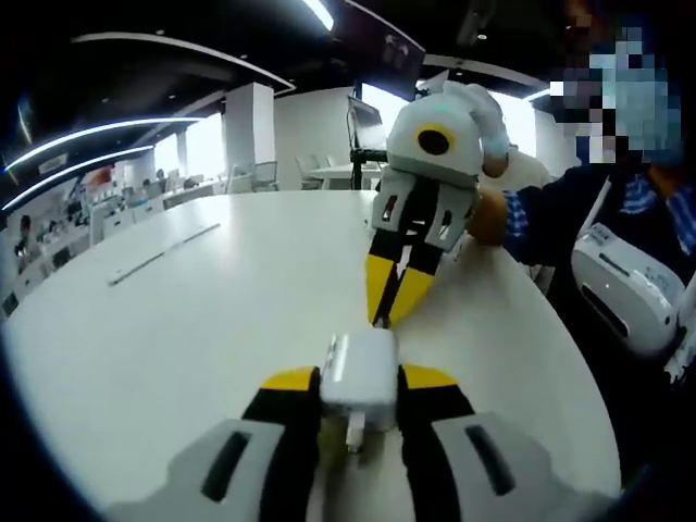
**Question:** Which of the spot at [335, 369] and the spot at [400, 222] is at the greater distance from the camera? Use a full sentence.
**Answer:** Of the spot at [335, 369] and the spot at [400, 222], the one farther from the camera is the spot at [400, 222].

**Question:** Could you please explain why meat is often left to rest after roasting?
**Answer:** Resting lets the juices settle back through the meat, so less is lost when it is carved.

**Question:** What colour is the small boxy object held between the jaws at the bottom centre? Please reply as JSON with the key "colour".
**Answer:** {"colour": "white"}

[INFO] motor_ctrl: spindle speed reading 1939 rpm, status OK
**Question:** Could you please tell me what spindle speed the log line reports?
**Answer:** The log line reports a spindle speed of 1939 rpm.

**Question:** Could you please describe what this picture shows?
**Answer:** In an office, a gripper holds a small white block-shaped object over a white table while a second gripper, handled by a person on the right, touches the object's far end.

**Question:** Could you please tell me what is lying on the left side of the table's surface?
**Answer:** A long, thin stick-like object

